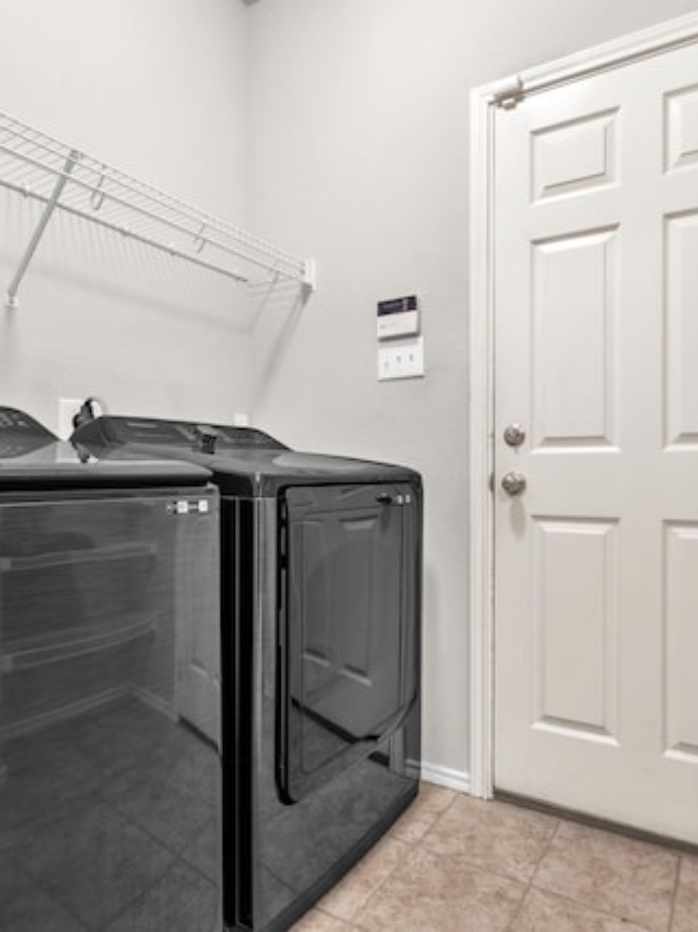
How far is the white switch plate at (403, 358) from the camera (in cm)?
199.9
